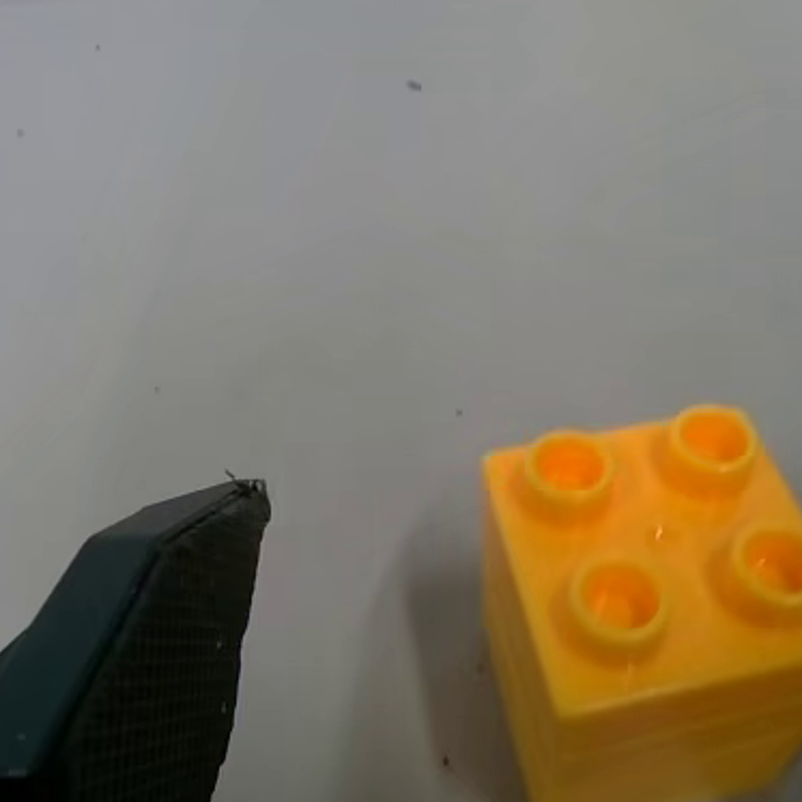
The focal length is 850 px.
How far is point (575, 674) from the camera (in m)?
0.085
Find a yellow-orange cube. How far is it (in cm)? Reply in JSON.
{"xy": [674, 626], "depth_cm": 8.9}
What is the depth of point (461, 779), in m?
0.112
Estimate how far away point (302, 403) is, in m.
0.159
